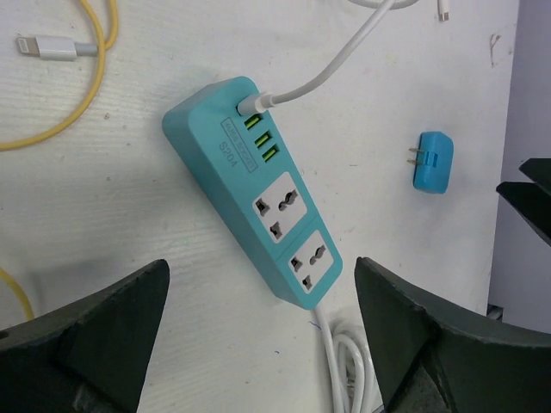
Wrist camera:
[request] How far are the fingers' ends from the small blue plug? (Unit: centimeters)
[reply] 28.6 cm
